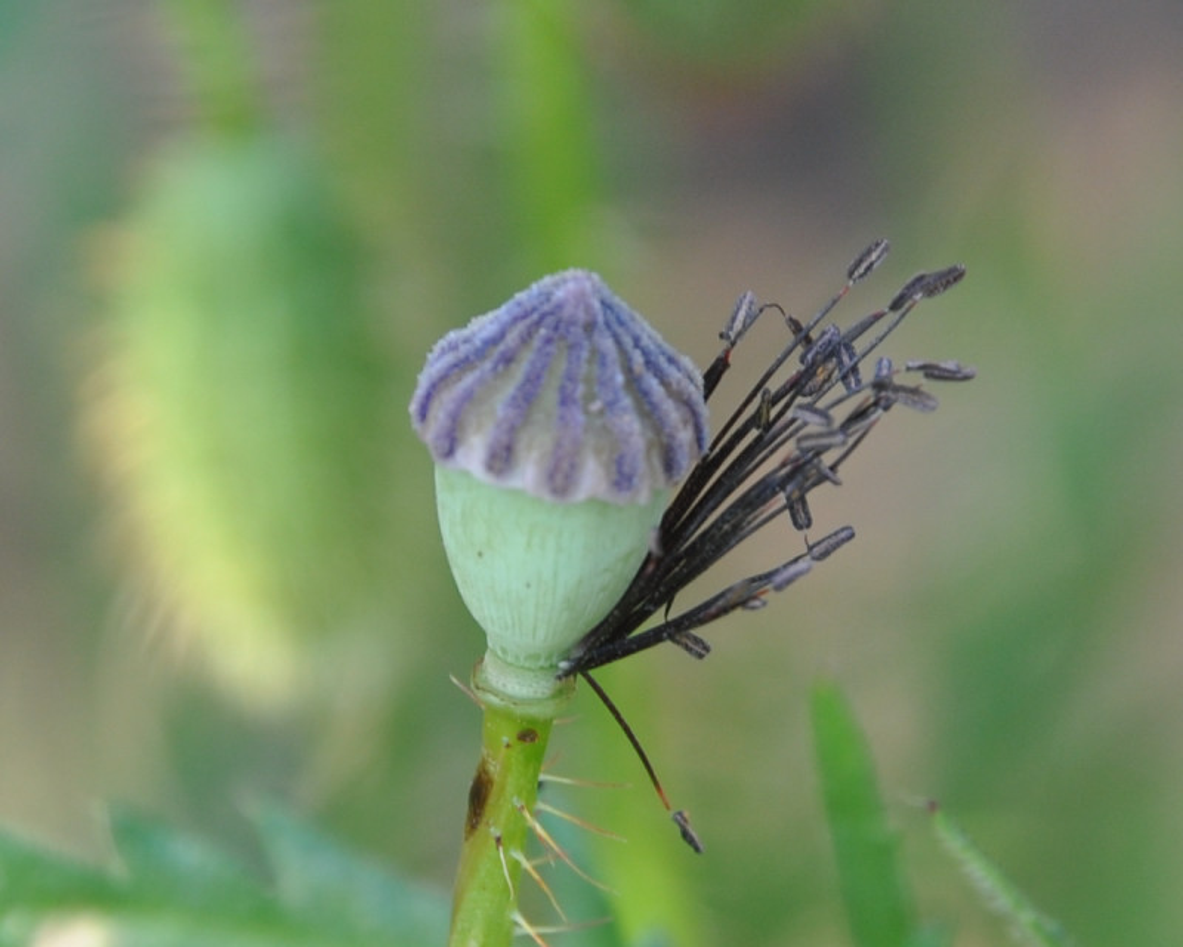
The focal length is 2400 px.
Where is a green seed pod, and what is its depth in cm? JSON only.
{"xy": [553, 463], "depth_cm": 7.9}
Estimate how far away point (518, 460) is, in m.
0.08
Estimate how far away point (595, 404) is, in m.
0.08
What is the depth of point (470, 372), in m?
0.08
